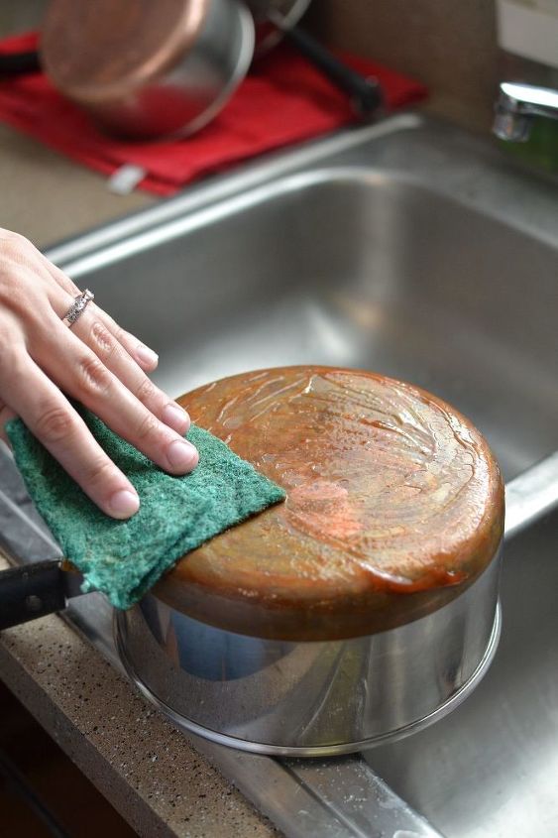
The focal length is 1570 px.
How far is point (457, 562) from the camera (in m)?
0.709
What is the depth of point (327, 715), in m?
0.727
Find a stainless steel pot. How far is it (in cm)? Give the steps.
Position in the image: (329, 571)
Opposite edges: (231, 744), (430, 396)
Span in the image = √((430 − 231)² + (744 − 396)²) = 401 px
Actual span ≈ 18.6 cm
Depth = focal length × actual span / span in the image = 1570 × 18.6 / 401 = 72.8 cm
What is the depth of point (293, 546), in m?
0.712
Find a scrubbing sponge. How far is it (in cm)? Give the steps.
Position in the image: (157, 513)
Opposite edges: (38, 509), (283, 497)
Span in the image = √((283 − 38)² + (509 − 497)²) = 245 px
Actual span ≈ 11.4 cm
Depth = focal length × actual span / span in the image = 1570 × 11.4 / 245 = 73.1 cm
